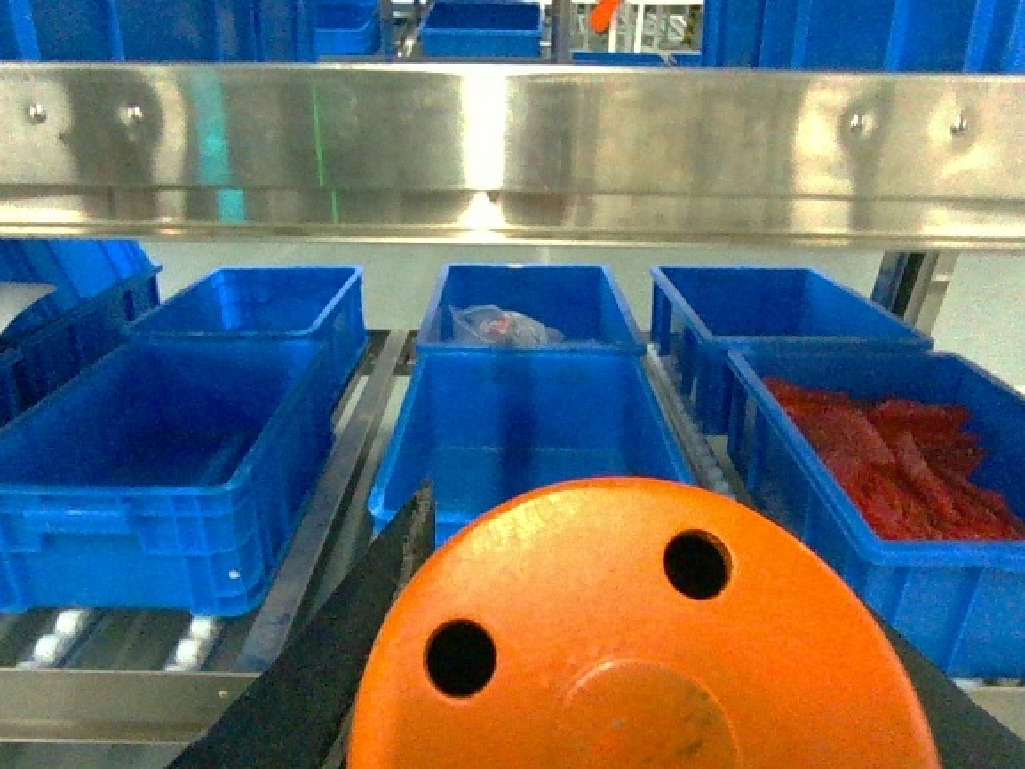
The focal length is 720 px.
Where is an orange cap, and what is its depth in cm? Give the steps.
Position in the image: (627, 645)
Edges: (384, 622), (876, 622)
Size in pixels = 876 - 384 = 492 px
Real size ≈ 5.0 cm
Distance = focal length · real size / size in pixels = 720 · 5.0 / 492 = 7.3 cm
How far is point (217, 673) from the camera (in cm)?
66.9
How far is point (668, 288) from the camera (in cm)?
132.7
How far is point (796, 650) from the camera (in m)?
0.074
